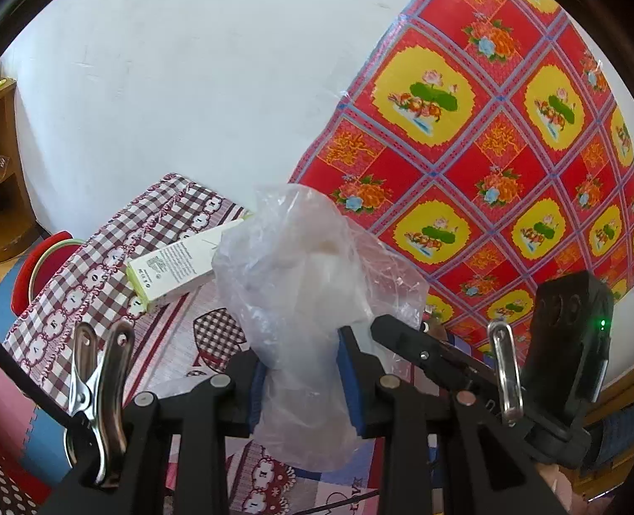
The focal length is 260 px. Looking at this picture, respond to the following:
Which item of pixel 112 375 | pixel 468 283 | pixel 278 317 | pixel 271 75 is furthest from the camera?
pixel 468 283

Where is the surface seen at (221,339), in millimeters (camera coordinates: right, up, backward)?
(-109, -93, -267)

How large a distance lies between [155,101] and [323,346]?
1.405ft

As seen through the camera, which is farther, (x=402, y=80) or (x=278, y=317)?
(x=402, y=80)

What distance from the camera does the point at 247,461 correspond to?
19.4 centimetres

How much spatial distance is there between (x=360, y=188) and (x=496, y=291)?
34.8 centimetres

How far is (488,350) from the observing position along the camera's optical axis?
0.553m

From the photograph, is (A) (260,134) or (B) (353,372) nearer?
(B) (353,372)

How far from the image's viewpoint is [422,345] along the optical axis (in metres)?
0.131

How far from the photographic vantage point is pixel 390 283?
0.440 ft

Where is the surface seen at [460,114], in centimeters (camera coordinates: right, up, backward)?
(17.3, 17.1, -23.6)

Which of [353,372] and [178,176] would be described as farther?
[178,176]

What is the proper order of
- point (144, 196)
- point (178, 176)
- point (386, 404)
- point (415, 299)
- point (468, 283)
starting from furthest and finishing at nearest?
point (468, 283), point (178, 176), point (144, 196), point (415, 299), point (386, 404)

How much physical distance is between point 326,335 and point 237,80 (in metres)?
0.330

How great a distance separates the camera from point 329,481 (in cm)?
21.6

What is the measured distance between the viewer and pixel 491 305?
0.443 metres

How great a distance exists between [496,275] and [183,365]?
511 millimetres

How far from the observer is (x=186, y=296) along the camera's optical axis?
27.3 centimetres

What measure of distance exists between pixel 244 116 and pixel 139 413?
0.351 metres

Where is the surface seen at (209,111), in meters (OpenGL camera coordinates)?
(-0.149, 0.212, -0.301)

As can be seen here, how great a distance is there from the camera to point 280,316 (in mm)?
92

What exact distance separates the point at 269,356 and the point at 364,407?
40 mm

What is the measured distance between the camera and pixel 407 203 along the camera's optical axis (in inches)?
13.49
